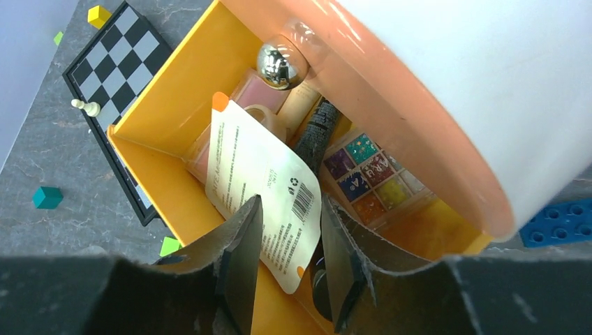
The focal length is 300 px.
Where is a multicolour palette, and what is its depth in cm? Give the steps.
Pixel: (373, 185)
Edges: (333, 145), (396, 209)
Size in the image = sqrt((396 - 333)^2 + (209 - 145)^2) = 90 px
Actual size ≈ 6.3 cm
Depth = focal length * actual size / size in the image = 300 * 6.3 / 90 = 21.0 cm
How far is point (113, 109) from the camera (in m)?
0.420
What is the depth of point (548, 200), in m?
0.106
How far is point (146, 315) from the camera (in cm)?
4.0
